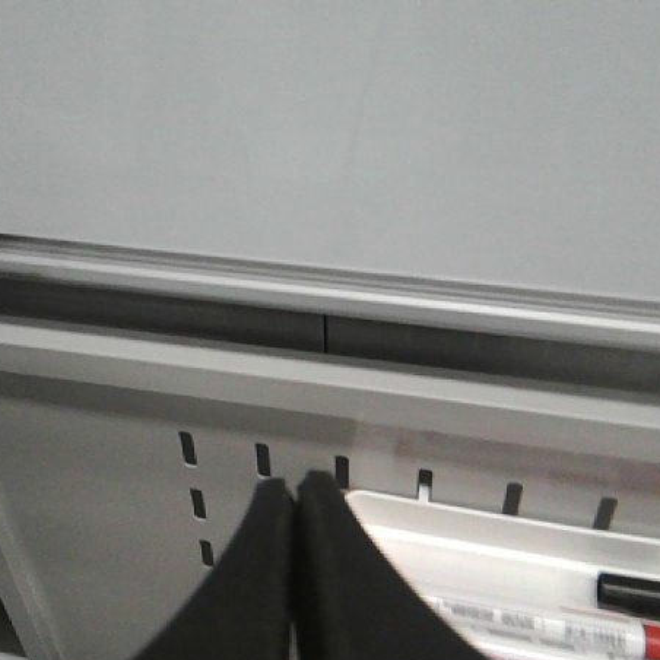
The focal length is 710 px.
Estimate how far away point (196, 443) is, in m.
0.361
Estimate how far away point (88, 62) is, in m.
0.251
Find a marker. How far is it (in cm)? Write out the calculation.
Pixel: (577, 631)
Opposite edges: (571, 649), (577, 612)
Apparent size = sqrt((577 - 571)**2 + (649 - 612)**2) = 37 px
Physical size ~ 1.6 cm
Depth = focal length * physical size / apparent size = 710 * 1.6 / 37 = 30.7 cm
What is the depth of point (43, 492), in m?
0.410
